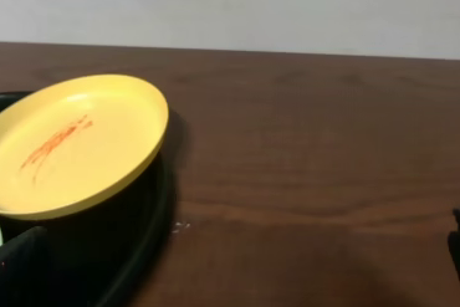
How far should you strafe to line up with the yellow plate at x=62, y=146 in centimetres?
17.1 left
Along the approach direction, how far is the yellow plate at x=62, y=146 past the fingertips in centimetres?
25.5
